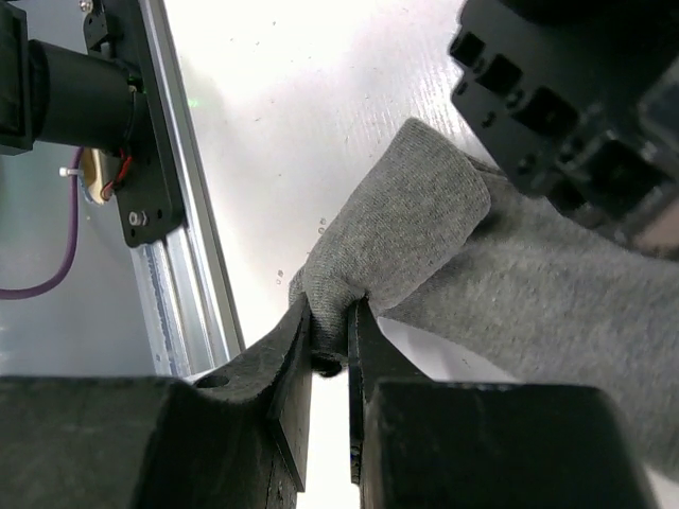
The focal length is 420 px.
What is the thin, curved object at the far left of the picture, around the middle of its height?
A purple cable
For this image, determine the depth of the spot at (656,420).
approximately 11.7cm
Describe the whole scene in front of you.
My dark gripper fingers reach up from the bottom edge and hold a fold of grey knitted fabric above a white, slightly marked surface. The fabric continues to the right, beneath a dark, blurry device with square openings. On the left, a metal rail runs along the edge of the surface, with a black bracket, a black cylindrical part and a purple cable beside it.
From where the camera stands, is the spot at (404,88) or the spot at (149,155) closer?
the spot at (404,88)
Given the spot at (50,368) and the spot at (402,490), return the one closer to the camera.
the spot at (402,490)
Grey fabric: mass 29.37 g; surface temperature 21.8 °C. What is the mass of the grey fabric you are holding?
The grey fabric has a mass of 29.37 g.
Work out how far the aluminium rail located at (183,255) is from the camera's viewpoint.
approximately 29.0cm
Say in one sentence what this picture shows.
My black gripper fingers are pinching a piece of grey fabric over a white surface, with a metal rail and black hardware nearby.
